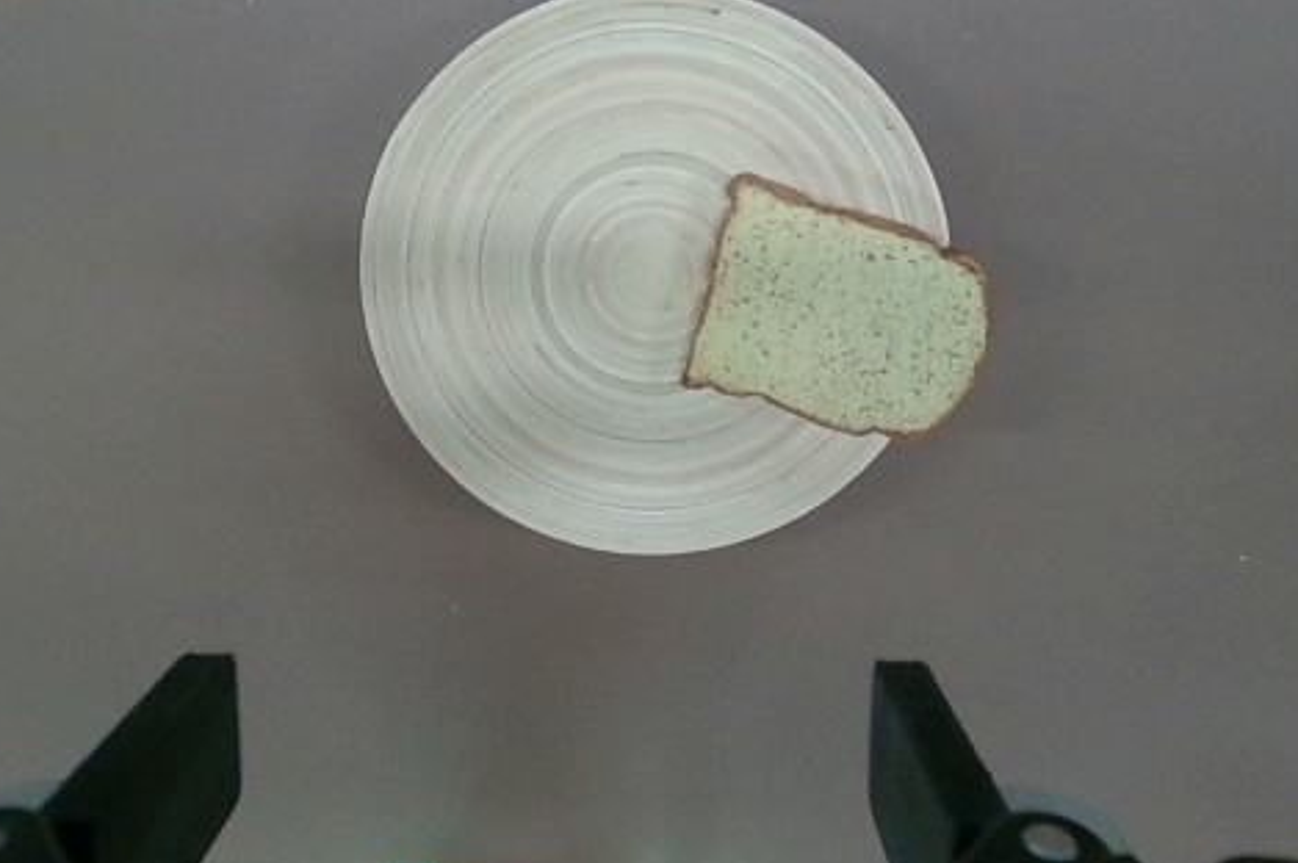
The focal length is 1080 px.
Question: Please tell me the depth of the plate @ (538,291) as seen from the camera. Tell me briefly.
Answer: 57.6 centimetres.

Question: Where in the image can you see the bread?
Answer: (837,308)

